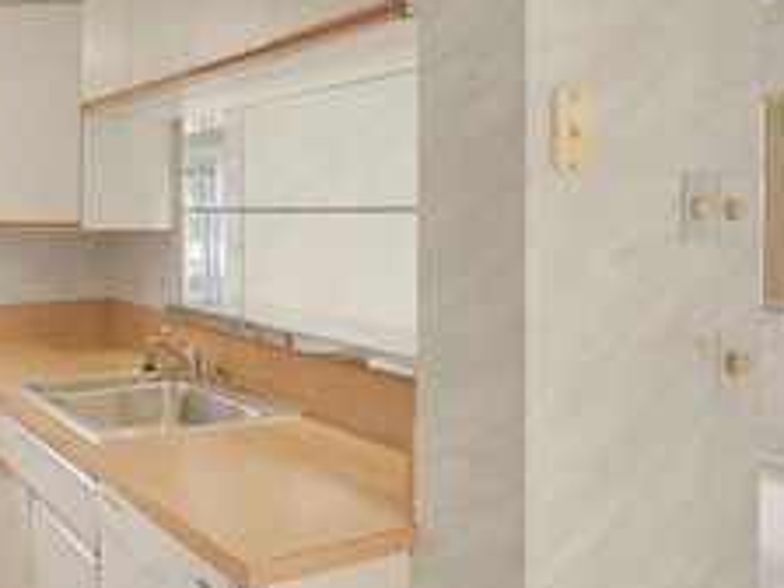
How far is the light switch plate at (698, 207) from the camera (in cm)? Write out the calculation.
Opposite edges: (698, 170), (697, 243)
True size ≈ 12.9 cm
Size in pixels = √((698 - 697)² + (243 - 170)²) = 73 px
Focal length ≈ 890 px
Depth = focal length · true size / size in pixels = 890 · 12.9 / 73 = 157.3 cm
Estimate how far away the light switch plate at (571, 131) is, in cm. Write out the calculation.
Opposite edges: (572, 88), (570, 174)
True size ≈ 13.1 cm
Size in pixels = √((572 - 570)² + (174 - 88)²) = 86 px
Depth = focal length · true size / size in pixels = 890 · 13.1 / 86 = 135.6 cm
